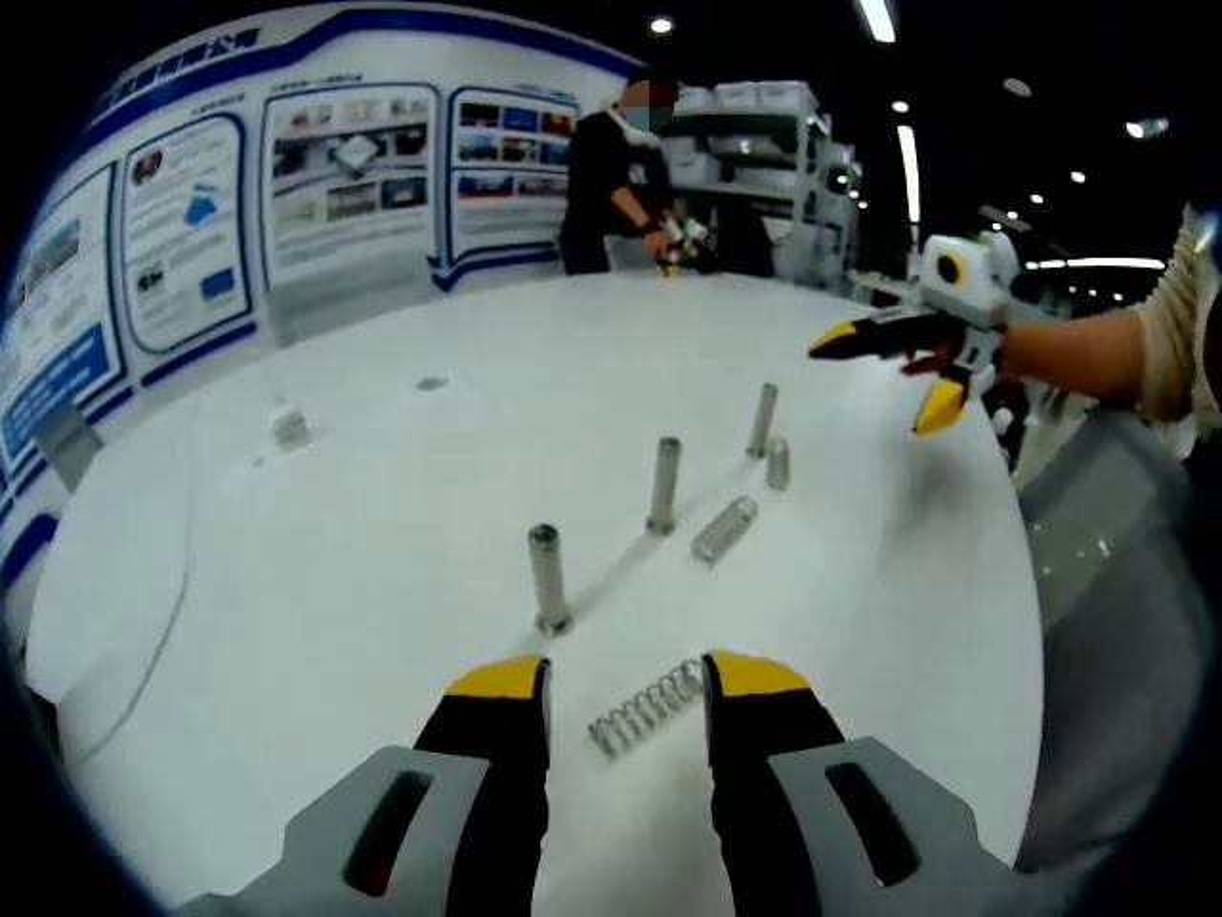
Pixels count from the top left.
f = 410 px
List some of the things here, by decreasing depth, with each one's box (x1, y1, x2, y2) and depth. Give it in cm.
white storage box: [733, 168, 798, 193], 289.2 cm
white storage box: [661, 138, 699, 162], 252.4 cm
white storage box: [668, 153, 720, 185], 210.2 cm
small white plastic object: [269, 401, 311, 453], 27.8 cm
metal spring: [691, 497, 758, 565], 23.1 cm
metal bolt: [645, 437, 682, 537], 22.9 cm
metal spring: [588, 659, 703, 758], 13.6 cm

